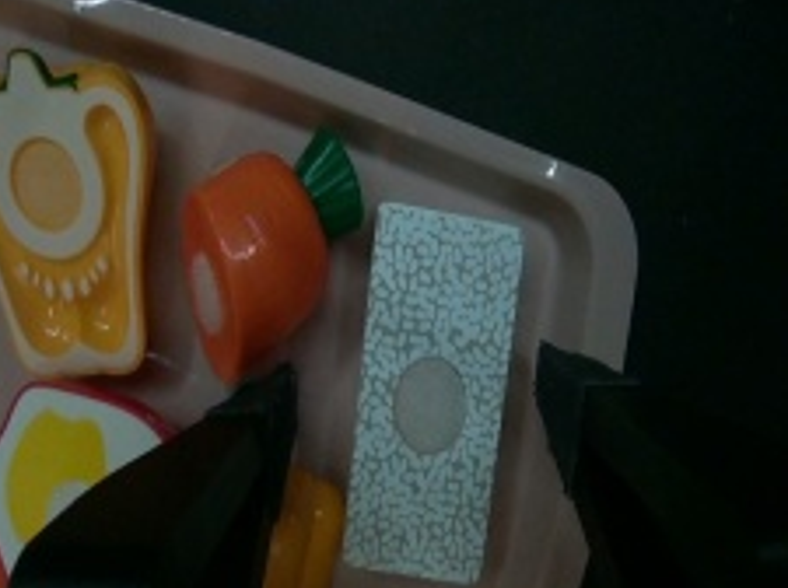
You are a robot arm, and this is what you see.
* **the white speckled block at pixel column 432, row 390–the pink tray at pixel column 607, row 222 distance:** 2.4 inches
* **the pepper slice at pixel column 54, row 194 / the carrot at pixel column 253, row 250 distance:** 2.1 inches
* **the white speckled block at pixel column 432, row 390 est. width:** 1.4 inches
